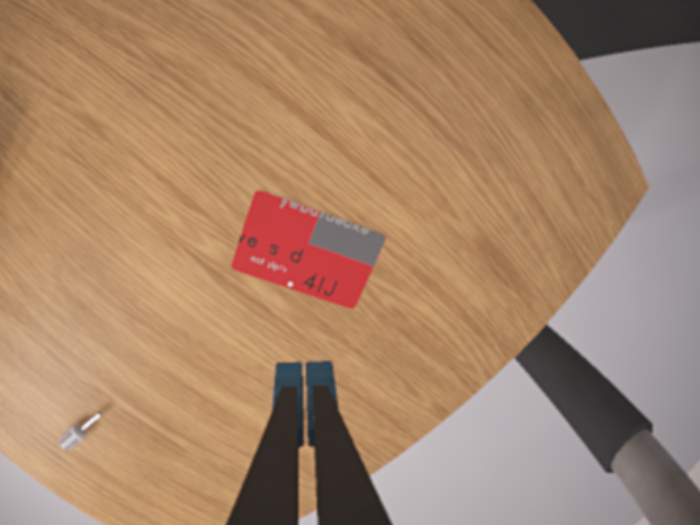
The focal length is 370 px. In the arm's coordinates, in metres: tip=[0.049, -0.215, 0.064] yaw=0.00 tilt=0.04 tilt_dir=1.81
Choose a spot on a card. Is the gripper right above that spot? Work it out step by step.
Card: pixel (306, 249)
Where the gripper would land: (303, 261)
Offset right in the image ≈ 0.002 m
Offset up in the image ≈ 0.007 m
Image right, in the arm's axes = (cos(yaw), sin(yaw)) = (cos(0.00), sin(0.00)) = (1.000, 0.000)
Image up, in the arm's axes = (-sin(yaw), cos(yaw)) = (0.000, 1.000)
Move = offset right * image right + offset up * image up = 0.002 * (1.000, 0.000) + 0.007 * (0.000, 1.000) = (0.002, 0.007) m
Target = tip + move = (0.049, -0.215) + (0.002, 0.007) = (0.051, -0.208) m
Distance to move = sqrt(0.002^2 + 0.007^2) = 0.007 m
Lined up (within 0.02 m)? 0.007 < 0.02, so yes
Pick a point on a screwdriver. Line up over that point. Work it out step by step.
Screwdriver: pixel (77, 433)
Where the gripper would land: (303, 261)
Offset right in the image ≈ -0.211 m
Offset up in the image ≈ -0.158 m
Image right, in the arm's axes = (cos(yaw), sin(yaw)) = (cos(0.00), sin(0.00)) = (1.000, 0.000)
Image up, in the arm's axes = (-sin(yaw), cos(yaw)) = (0.000, 1.000)
Move = offset right * image right + offset up * image up = -0.211 * (1.000, 0.000) + (-0.158) * (0.000, 1.000) = (-0.211, -0.158) m
Target = tip + move = (0.049, -0.215) + (-0.211, -0.158) = (-0.162, -0.373) m
Distance to move = sqrt((-0.211)^2 + (-0.158)^2) = 0.264 m
Lined up to begin with (within 0.02 m)? 0.264 >= 0.02, so no
